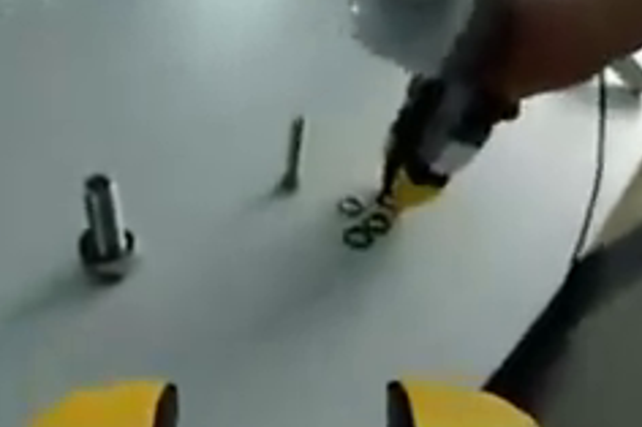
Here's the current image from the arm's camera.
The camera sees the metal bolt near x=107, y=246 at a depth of 12.6 inches.
